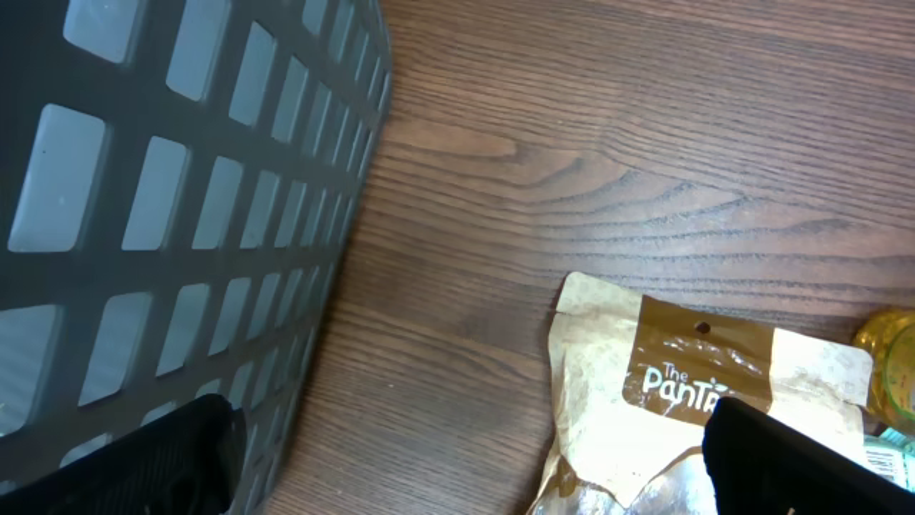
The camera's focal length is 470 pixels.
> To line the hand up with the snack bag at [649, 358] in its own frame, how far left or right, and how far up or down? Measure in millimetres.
To line the gripper up with the snack bag at [649, 358] in its own frame, it should move 99 millimetres right and 80 millimetres down.
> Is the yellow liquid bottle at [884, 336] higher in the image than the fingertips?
Yes.
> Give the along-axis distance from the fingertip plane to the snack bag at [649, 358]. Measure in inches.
4.8 inches.
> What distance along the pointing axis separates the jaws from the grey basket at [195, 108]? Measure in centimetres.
4.5 centimetres ahead.
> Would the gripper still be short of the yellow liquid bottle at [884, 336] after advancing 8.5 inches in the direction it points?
no
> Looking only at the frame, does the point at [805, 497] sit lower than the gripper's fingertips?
Yes.
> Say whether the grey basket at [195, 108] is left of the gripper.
yes
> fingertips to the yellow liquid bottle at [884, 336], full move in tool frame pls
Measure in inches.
Go 8.4 inches right, 2.5 inches down and 4.7 inches forward.
